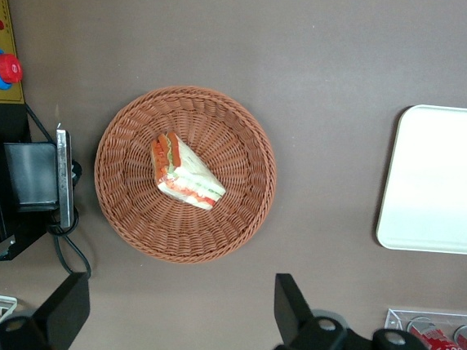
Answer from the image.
how far is the sandwich in front of gripper along the direction its pointing
Report lengths in inches. Round it. Write numbers in words.
Answer: eleven inches
sideways offset the round reddish-brown basket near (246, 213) vs gripper
Report lengths in inches. Round it. Write numbers in words.
Answer: right by three inches
would 10 inches of forward travel leave the gripper short of the round reddish-brown basket
True or false?
Answer: true
